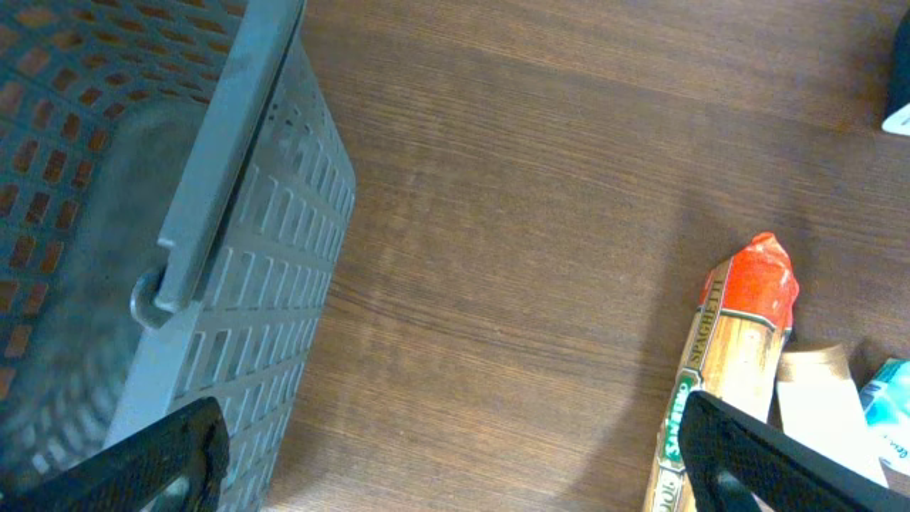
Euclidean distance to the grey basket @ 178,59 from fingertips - 39 cm.
